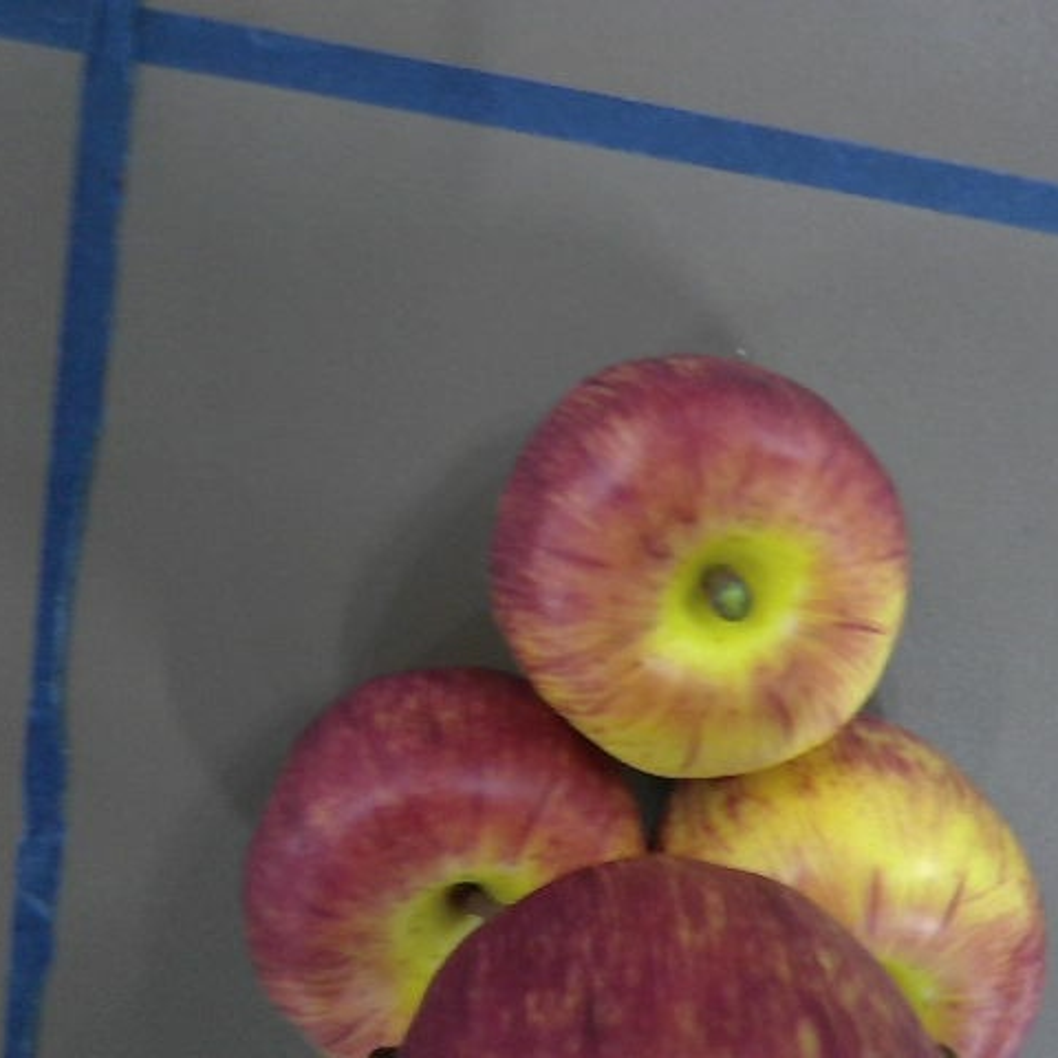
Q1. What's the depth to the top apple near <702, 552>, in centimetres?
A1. 15.3 cm

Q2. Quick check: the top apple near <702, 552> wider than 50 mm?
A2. Yes

